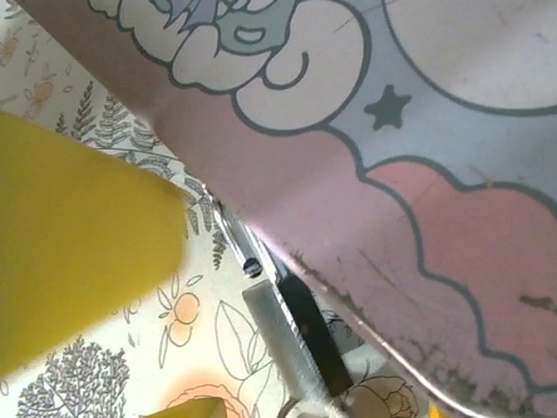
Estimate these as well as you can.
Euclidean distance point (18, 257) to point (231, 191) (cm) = 3.2
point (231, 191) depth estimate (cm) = 7.1
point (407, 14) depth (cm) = 6.6
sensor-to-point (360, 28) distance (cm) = 6.8
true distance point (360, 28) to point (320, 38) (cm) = 0.6
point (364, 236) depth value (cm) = 5.9
